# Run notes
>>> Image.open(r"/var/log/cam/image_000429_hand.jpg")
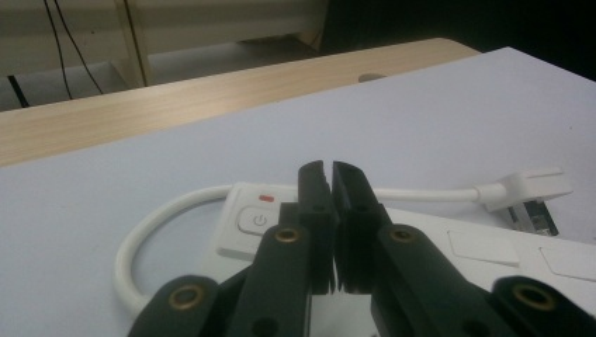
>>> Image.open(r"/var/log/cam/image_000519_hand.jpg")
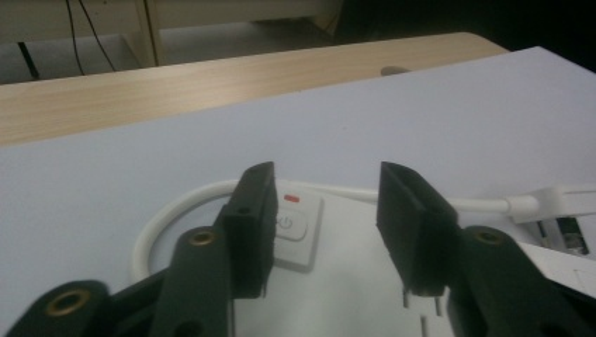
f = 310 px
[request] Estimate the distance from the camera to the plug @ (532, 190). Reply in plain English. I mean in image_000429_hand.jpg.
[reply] The distance between the lens and the plug @ (532, 190) is 16.5 cm.
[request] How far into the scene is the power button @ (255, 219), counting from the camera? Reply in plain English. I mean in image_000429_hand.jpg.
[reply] From the lens, the power button @ (255, 219) is about 13.4 cm away.
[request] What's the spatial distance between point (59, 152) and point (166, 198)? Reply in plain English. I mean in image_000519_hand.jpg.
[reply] The distance from point (59, 152) to point (166, 198) is 6.8 cm.
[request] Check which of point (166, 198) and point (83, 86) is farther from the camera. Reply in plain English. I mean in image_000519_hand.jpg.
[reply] Given point (166, 198) and point (83, 86), the farther one from the lens is point (83, 86).
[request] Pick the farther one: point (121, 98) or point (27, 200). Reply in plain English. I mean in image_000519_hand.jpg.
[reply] In terms of distance to the camera, between point (121, 98) and point (27, 200) the larger belongs to point (121, 98).
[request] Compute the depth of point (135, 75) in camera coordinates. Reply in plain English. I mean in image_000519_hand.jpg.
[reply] From where the picture was taken, point (135, 75) is about 26.1 cm away.
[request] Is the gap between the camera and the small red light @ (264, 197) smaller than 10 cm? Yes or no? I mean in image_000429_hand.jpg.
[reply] no
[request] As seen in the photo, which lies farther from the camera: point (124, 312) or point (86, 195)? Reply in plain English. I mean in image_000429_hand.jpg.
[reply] Checking point (124, 312) against point (86, 195), the farther from the camera turns out to be point (86, 195).
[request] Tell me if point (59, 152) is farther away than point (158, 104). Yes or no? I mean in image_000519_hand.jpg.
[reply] no
